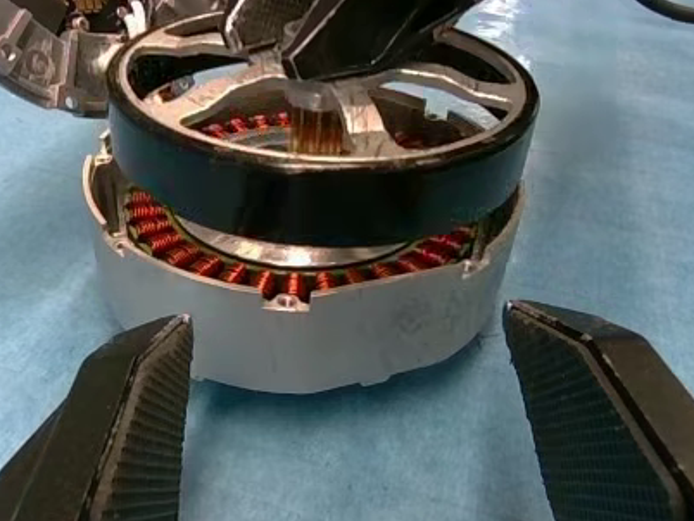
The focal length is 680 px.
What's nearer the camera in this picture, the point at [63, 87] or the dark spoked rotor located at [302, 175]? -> dark spoked rotor located at [302, 175]
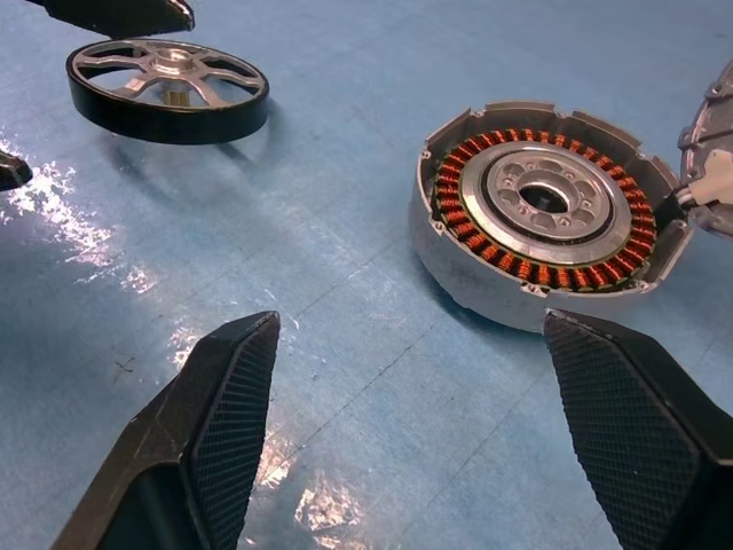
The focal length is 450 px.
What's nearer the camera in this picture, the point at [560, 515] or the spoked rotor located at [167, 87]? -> point at [560, 515]
